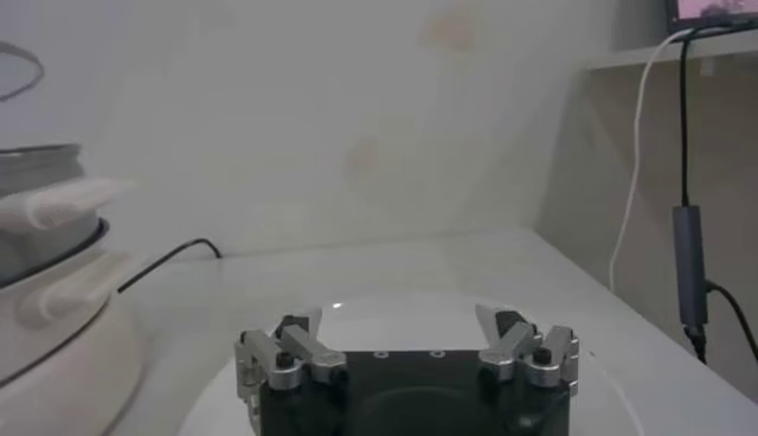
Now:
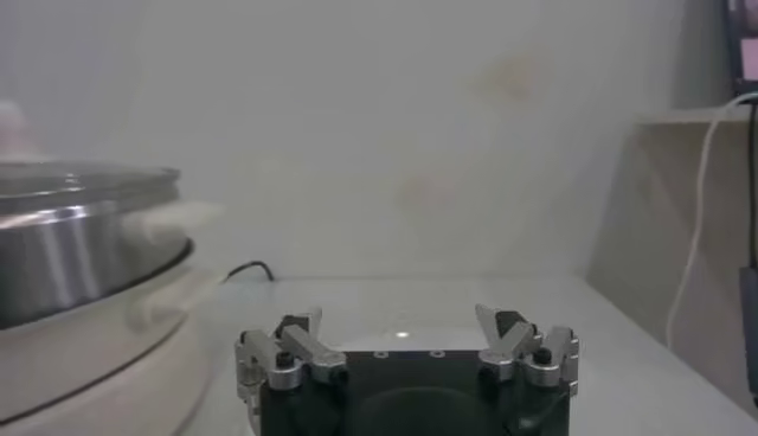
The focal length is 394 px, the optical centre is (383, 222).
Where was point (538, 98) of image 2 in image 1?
[479, 47]
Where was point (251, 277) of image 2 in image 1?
[196, 256]
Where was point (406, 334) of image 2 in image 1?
[357, 300]
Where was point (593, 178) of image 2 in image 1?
[538, 127]
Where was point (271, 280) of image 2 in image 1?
[218, 257]
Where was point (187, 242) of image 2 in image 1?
[100, 223]
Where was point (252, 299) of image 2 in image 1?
[196, 278]
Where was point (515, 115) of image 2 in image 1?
[457, 65]
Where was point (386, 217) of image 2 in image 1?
[332, 181]
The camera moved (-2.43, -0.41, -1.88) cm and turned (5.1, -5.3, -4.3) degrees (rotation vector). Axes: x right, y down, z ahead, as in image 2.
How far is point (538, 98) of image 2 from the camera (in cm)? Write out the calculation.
Match in image 1: (479, 47)
Lens distortion: small
With the camera's turn undone = (479, 47) rotated by (-5.1, 5.3, 4.3) degrees = (526, 92)
Shift in x = 526 - 538 = -12 px
Pixels from centre = 526 - 383 = 143 px
Depth = (focal length * move right - pixels from centre * move ahead) / shift = (394 * (-2.43) - 143 * (-1.88)) / (-12) = (-957.42 - (-268.84)) / (-12) = -688.58 / (-12) = 57.4 cm
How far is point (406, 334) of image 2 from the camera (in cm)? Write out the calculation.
Match in image 1: (357, 300)
Lens distortion: small
With the camera's turn undone = (357, 300) rotated by (-5.1, 5.3, 4.3) degrees = (386, 336)
Shift in x = 386 - 406 = -20 px
Pixels from centre = 386 - 383 = 3 px
Depth = (focal length * move right - pixels from centre * move ahead) / shift = (394 * (-2.43) - 3 * (-1.88)) / (-20) = (-957.42 - (-5.64)) / (-20) = -951.78 / (-20) = 47.6 cm
